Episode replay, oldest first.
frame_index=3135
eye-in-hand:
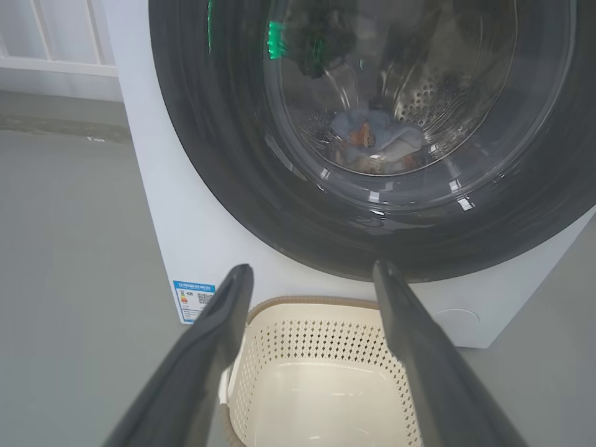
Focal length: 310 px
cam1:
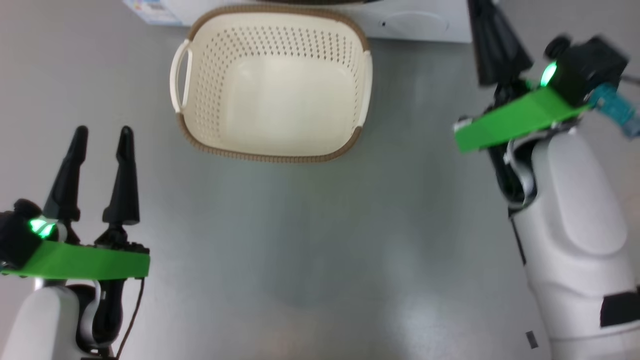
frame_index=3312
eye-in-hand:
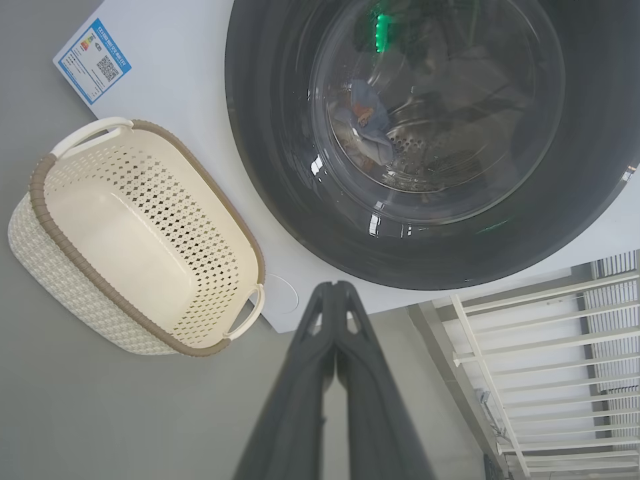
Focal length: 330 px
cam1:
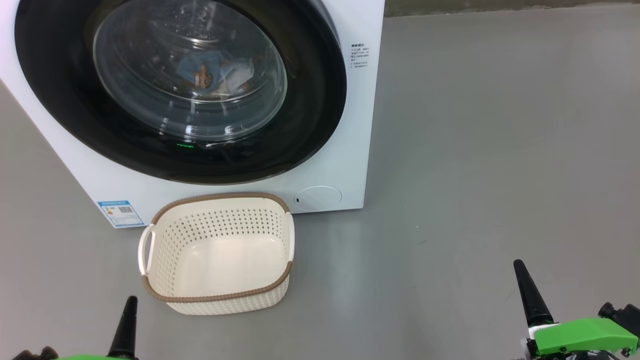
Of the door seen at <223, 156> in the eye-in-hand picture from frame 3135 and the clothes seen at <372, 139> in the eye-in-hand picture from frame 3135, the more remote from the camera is the clothes.
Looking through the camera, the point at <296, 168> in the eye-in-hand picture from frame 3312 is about 16.6 inches away.
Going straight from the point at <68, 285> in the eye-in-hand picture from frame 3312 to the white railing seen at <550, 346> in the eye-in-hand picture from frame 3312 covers 65.8 inches.
